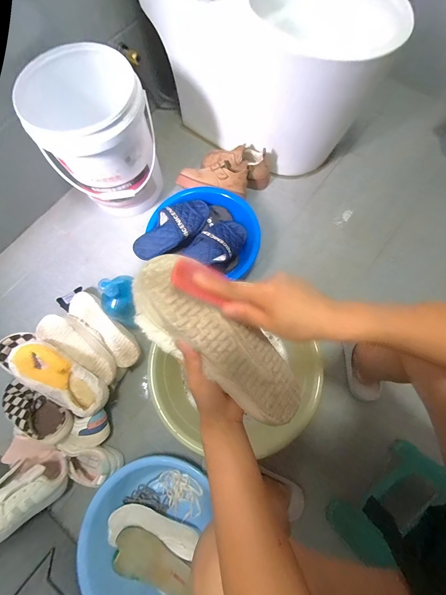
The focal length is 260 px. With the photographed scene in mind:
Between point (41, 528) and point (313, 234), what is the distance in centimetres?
108.6

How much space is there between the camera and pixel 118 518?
636 millimetres

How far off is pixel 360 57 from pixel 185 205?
0.636 meters

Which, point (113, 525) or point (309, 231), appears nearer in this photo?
point (113, 525)

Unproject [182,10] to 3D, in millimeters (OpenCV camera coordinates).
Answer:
(-104, -741, 690)

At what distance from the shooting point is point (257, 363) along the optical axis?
1.064 ft

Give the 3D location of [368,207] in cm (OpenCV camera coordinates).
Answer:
(49.2, -30.3, 88.9)

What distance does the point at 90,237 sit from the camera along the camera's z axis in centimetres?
91.3

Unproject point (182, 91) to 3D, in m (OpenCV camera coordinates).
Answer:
(-0.132, -0.683, 0.885)

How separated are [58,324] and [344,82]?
901 millimetres

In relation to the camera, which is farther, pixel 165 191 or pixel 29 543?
pixel 165 191

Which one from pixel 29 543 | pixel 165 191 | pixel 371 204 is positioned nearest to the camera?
pixel 29 543

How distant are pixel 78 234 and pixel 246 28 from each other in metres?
0.758

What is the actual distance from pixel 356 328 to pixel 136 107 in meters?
0.738

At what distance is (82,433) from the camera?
65.0 cm

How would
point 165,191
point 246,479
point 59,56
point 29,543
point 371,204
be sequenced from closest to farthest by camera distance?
point 246,479 < point 29,543 < point 59,56 < point 371,204 < point 165,191

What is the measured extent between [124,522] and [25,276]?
785 mm

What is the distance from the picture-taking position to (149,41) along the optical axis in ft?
2.862

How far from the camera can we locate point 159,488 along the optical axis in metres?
0.676

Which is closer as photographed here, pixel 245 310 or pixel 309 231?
pixel 245 310

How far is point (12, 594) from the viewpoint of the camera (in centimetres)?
49.3

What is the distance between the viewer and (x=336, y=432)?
2.260 feet

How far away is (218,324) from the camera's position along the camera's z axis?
31.4 centimetres
